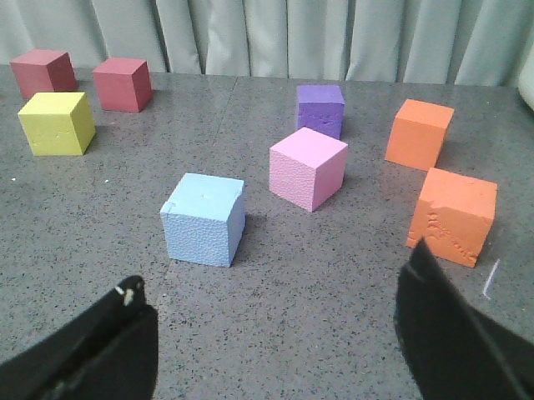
end effector tip to the smooth block at (x=203, y=214) distance: 24 centimetres.
